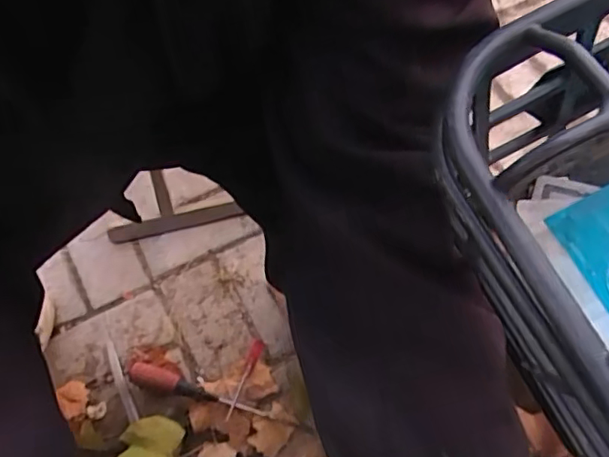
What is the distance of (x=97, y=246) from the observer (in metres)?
0.921

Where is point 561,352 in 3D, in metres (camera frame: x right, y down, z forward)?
(0.088, 0.042, 0.194)

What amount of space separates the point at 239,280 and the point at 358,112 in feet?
2.090

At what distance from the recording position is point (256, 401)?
0.814 m

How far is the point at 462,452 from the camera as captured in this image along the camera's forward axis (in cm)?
27.0

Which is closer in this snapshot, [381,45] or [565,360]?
[565,360]

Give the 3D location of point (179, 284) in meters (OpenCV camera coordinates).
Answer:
(-0.197, 0.088, 0.891)

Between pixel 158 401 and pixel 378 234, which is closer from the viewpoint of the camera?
pixel 378 234

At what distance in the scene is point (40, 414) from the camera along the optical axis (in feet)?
0.927

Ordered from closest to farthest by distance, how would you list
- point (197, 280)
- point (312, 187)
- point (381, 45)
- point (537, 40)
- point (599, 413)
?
point (599, 413) < point (537, 40) < point (381, 45) < point (312, 187) < point (197, 280)

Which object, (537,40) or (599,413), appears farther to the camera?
(537,40)

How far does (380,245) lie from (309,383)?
8.8cm

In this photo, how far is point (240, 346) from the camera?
853 mm

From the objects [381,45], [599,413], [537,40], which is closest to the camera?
[599,413]

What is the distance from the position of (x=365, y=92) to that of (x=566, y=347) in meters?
0.153

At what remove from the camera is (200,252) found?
914mm

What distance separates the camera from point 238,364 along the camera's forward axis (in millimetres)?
840

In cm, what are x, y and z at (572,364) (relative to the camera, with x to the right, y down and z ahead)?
(9.0, 4.6, 19.1)

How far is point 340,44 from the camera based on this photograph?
273 millimetres

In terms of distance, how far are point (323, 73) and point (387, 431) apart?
0.179 meters

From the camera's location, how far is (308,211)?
0.314 meters

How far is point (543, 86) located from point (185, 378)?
0.679 m

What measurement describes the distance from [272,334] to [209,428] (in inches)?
6.30
